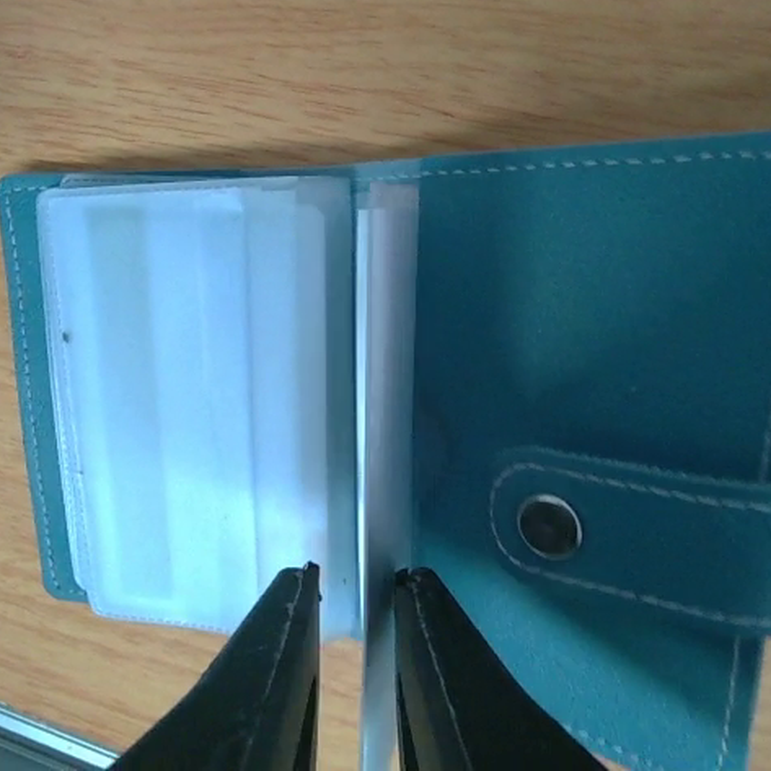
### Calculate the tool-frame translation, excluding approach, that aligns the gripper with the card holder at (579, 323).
right by 1.2 in, up by 1.5 in

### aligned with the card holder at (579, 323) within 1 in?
no

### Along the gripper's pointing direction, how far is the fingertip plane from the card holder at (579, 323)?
~0.5 in

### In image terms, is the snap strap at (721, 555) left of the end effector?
no

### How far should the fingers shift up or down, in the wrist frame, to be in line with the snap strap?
up by 0.7 in

